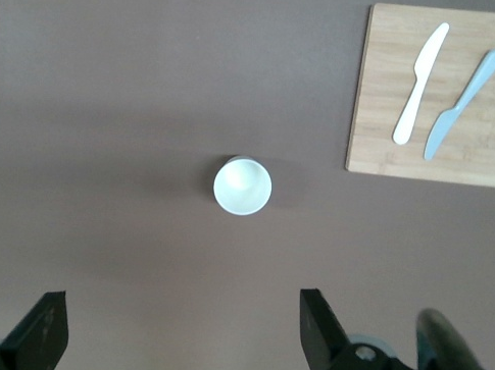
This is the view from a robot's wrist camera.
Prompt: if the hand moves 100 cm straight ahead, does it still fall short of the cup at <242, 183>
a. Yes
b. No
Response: b

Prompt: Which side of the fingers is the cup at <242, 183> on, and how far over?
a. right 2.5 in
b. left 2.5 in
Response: a

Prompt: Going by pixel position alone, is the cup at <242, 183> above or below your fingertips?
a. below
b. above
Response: b

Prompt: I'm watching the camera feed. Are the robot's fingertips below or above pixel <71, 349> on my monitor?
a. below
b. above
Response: b

